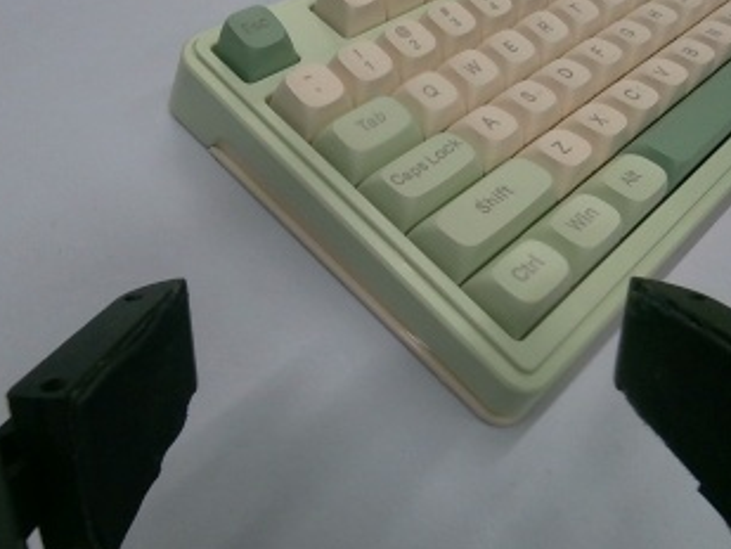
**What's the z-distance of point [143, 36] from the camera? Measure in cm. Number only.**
20.2

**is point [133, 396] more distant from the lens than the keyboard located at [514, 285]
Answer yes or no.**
No.

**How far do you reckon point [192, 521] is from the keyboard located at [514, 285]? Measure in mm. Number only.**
89

